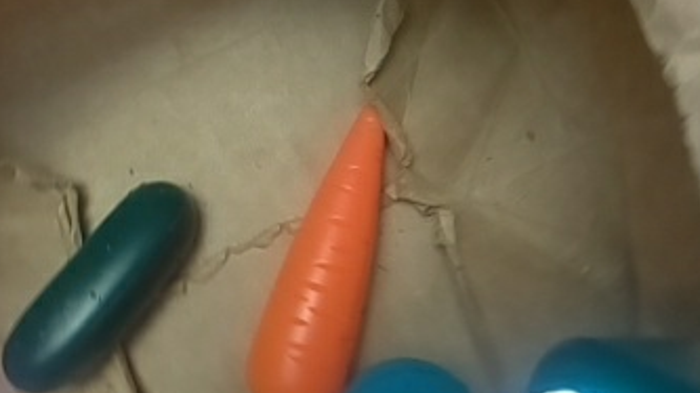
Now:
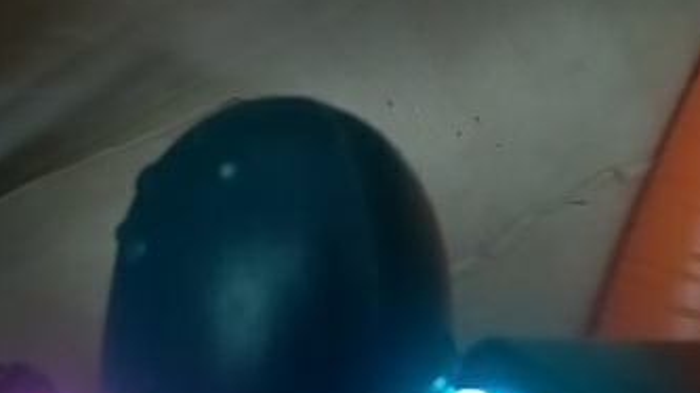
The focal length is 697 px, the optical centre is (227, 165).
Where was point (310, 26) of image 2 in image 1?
[80, 117]
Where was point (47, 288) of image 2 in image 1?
out of view
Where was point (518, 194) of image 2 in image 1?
[216, 238]
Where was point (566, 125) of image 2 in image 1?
[251, 192]
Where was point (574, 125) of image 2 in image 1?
[256, 192]
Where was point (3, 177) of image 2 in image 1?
out of view
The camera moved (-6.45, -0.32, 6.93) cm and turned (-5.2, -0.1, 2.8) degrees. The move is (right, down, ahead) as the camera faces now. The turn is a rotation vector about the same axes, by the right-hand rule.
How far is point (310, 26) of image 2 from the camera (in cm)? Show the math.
Same point in image 1: (80, 117)
Lens distortion: small
Corrected for the turn = (80, 117) rotated by (5.2, 0.1, -2.8) degrees = (76, 60)
Shift in x = 76 − 310 = -234 px
Pixels from centre = 76 − 227 = -151 px
Depth = (focal length × move right − pixels from centre × move ahead) / shift = (697 × (-6.45) − (-151) × 6.93) / (-234) = (-4495.65 − (-1046.43)) / (-234) = -3449.22 / (-234) = 14.7 cm
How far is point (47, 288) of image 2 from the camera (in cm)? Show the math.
Same point in image 1: out of view, so can't triangulate
Depth ≈ 15.1 cm
